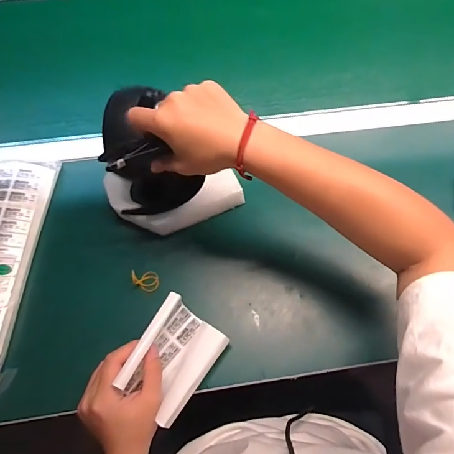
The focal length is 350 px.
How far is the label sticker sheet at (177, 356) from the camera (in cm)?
37.6
